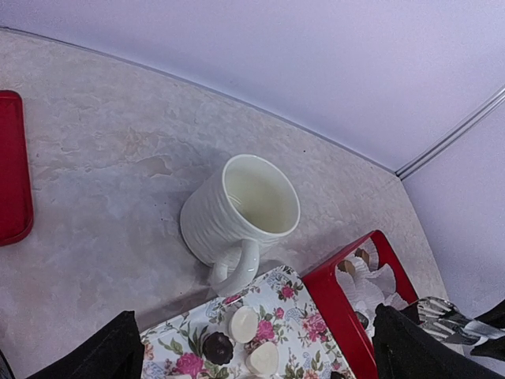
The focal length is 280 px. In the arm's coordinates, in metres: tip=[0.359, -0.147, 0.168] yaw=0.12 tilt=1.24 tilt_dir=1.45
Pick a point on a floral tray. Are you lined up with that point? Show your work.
Floral tray: at (292, 323)
Spot straight below the gripper: (150, 355)
Gap right in the image ≈ 0.156 m
Gap up in the image ≈ 0.053 m
Image right, in the arm's axes = (cos(yaw), sin(yaw)) = (cos(0.12), sin(0.12)) = (0.993, 0.120)
Image up, in the arm's axes = (-sin(yaw), cos(yaw)) = (-0.120, 0.993)
Move = gap right * image right + gap up * image up = 0.156 * (0.993, 0.120) + 0.053 * (-0.120, 0.993) = (0.149, 0.071) m
Target = tip + move = (0.359, -0.147) + (0.149, 0.071) = (0.508, -0.076) m
Length of the move = sqrt(0.149^2 + 0.071^2) = 0.165 m
Lined up (within 0.02 m)? 0.165 >= 0.02, so no
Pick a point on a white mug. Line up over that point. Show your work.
White mug: at (233, 237)
Spot straight below the gripper: (150, 355)
Gap right in the image ≈ 0.041 m
Gap up in the image ≈ 0.101 m
Image right, in the arm's axes = (cos(yaw), sin(yaw)) = (cos(0.12), sin(0.12)) = (0.993, 0.120)
Image up, in the arm's axes = (-sin(yaw), cos(yaw)) = (-0.120, 0.993)
Move = gap right * image right + gap up * image up = 0.041 * (0.993, 0.120) + 0.101 * (-0.120, 0.993) = (0.029, 0.105) m
Target = tip + move = (0.359, -0.147) + (0.029, 0.105) = (0.388, -0.042) m
Length of the move = sqrt(0.029^2 + 0.105^2) = 0.109 m
Lined up before moving (within 0.02 m)? 0.109 >= 0.02, so no
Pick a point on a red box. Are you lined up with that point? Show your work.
Red box: at (337, 312)
Spot straight below the gripper: (150, 355)
Gap right in the image ≈ 0.193 m
Gap up in the image ≈ 0.059 m
Image right, in the arm's axes = (cos(yaw), sin(yaw)) = (cos(0.12), sin(0.12)) = (0.993, 0.120)
Image up, in the arm's axes = (-sin(yaw), cos(yaw)) = (-0.120, 0.993)
Move = gap right * image right + gap up * image up = 0.193 * (0.993, 0.120) + 0.059 * (-0.120, 0.993) = (0.185, 0.082) m
Target = tip + move = (0.359, -0.147) + (0.185, 0.082) = (0.544, -0.065) m
Length of the move = sqrt(0.185^2 + 0.082^2) = 0.202 m
Lined up (within 0.02 m)? 0.202 >= 0.02, so no
